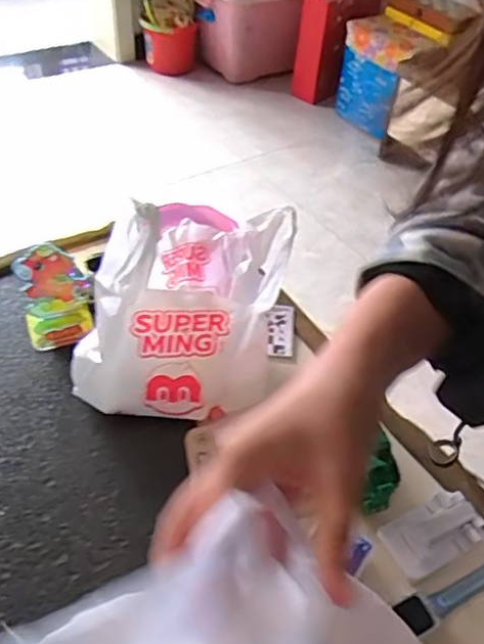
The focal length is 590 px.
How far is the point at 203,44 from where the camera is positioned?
2.27 meters

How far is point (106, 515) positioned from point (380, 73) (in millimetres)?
1812

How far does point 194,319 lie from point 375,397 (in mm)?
435

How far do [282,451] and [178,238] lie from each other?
547 mm

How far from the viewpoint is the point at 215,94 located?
7.236ft

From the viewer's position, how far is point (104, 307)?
644 mm

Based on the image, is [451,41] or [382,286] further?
[451,41]

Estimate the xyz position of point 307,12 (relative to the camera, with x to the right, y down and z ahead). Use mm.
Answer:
(233, -1087, 2098)

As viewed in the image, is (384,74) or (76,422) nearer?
(76,422)

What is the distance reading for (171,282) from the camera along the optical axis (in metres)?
0.78

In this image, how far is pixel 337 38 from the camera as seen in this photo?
2093 millimetres

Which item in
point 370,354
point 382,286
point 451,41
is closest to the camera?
point 370,354

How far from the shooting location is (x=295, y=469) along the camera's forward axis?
0.26 metres

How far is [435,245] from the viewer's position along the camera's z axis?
314 millimetres

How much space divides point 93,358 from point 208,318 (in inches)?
5.35

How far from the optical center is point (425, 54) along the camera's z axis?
6.060ft

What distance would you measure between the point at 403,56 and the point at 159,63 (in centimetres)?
93.3

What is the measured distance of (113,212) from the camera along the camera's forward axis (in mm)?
2465

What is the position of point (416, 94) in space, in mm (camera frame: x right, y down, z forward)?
(546, -709, 1833)

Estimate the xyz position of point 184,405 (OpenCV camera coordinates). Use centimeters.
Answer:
(-6.6, 9.8, 70.3)

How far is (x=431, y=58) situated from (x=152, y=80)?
1.01 m

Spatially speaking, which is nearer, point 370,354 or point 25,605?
point 370,354

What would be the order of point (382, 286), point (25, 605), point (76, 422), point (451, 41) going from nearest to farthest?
1. point (382, 286)
2. point (25, 605)
3. point (76, 422)
4. point (451, 41)
